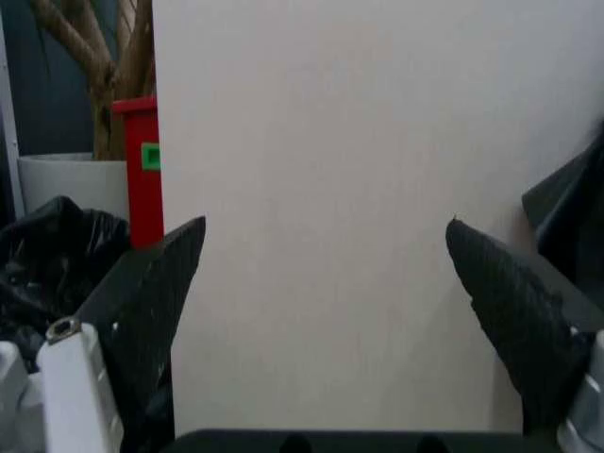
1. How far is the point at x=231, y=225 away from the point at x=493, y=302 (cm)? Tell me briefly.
Somewhere around 37.8cm.
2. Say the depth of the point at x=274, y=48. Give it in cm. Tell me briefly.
39.5cm, roughly.
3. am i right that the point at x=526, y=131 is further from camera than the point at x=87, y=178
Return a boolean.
false
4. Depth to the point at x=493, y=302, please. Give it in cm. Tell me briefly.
Estimated at 9.7cm.
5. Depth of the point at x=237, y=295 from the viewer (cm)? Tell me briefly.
Depth: 45.3cm.
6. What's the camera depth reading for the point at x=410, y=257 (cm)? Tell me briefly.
Looks like 40.6cm.
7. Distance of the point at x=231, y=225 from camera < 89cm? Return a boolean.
true
